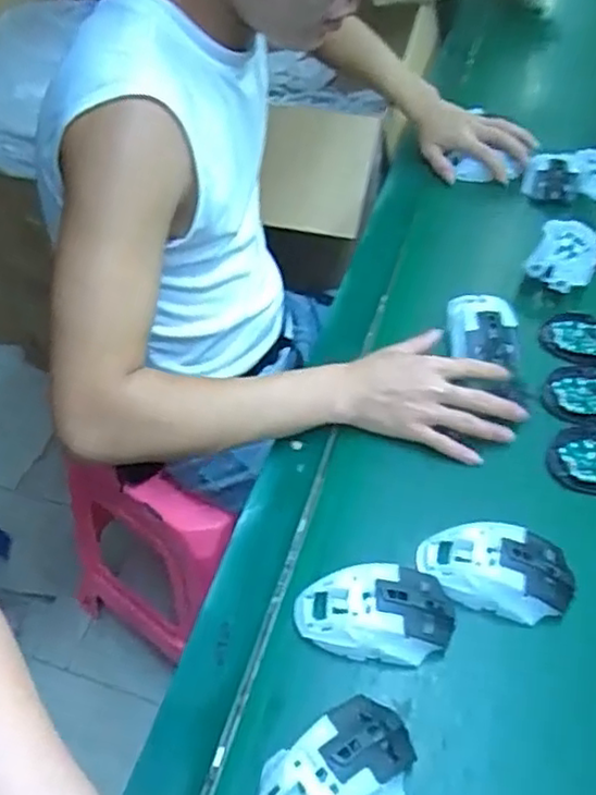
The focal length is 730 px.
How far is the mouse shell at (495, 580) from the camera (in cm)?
56.7
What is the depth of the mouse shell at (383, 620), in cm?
54.4
